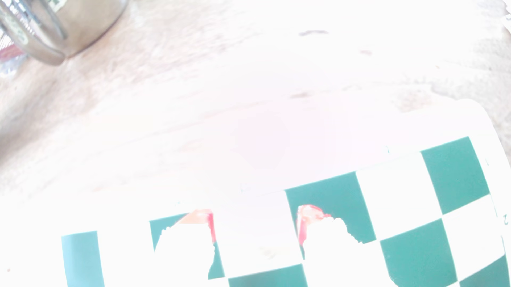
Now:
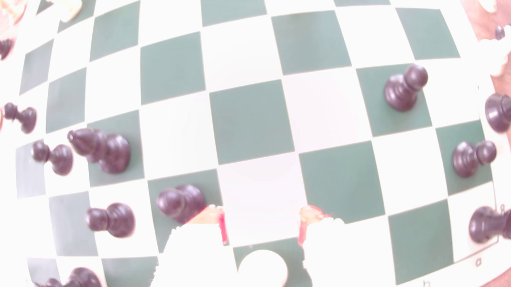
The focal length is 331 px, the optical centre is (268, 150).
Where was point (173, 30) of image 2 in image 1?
out of view
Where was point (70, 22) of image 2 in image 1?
out of view
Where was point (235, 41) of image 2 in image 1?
out of view
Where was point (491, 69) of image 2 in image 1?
out of view
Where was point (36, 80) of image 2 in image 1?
out of view
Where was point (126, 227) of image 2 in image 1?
out of view
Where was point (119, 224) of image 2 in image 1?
out of view
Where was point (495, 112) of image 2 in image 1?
out of view
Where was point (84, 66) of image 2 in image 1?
out of view
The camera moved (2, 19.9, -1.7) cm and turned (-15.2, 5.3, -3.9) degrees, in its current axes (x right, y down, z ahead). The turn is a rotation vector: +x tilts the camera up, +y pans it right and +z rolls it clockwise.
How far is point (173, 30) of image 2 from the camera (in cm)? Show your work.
Same point in image 1: out of view, so can't triangulate
Depth ≈ 17.6 cm
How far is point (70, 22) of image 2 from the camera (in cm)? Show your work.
Same point in image 1: out of view, so can't triangulate
Depth ≈ 18.3 cm
